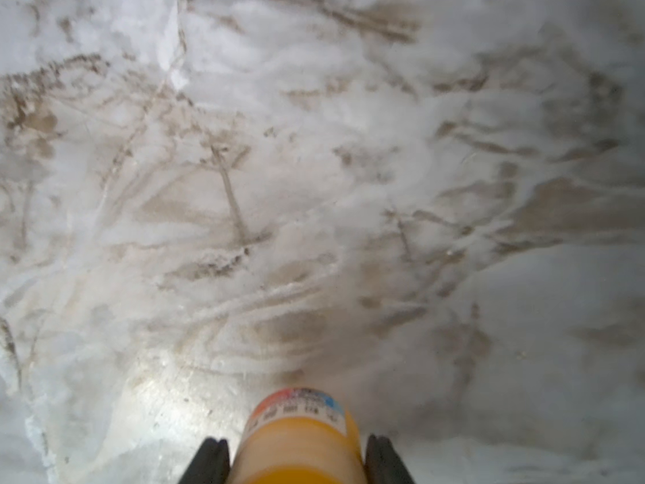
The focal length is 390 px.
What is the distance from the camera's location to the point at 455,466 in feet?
0.411

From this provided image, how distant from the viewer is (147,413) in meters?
0.128

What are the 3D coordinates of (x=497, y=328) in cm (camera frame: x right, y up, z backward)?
(5.4, -2.5, -12.6)

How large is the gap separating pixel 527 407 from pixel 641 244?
5.8 cm

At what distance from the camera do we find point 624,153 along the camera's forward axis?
0.411 ft

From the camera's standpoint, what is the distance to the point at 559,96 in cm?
12.6

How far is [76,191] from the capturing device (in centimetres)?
13.0

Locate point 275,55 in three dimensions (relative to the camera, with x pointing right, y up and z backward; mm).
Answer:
(-16, 59, -129)

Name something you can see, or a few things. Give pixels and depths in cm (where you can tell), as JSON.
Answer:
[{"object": "marble-patterned tabletop", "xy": [171, 134], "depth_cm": 13.0}, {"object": "sticker", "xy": [301, 413]}]

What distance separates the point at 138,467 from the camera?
128 millimetres

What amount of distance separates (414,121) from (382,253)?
4.1cm

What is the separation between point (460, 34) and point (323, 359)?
0.353ft

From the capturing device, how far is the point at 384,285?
0.127 meters

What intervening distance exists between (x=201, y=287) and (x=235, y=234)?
20 millimetres

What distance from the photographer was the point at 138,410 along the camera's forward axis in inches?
5.05
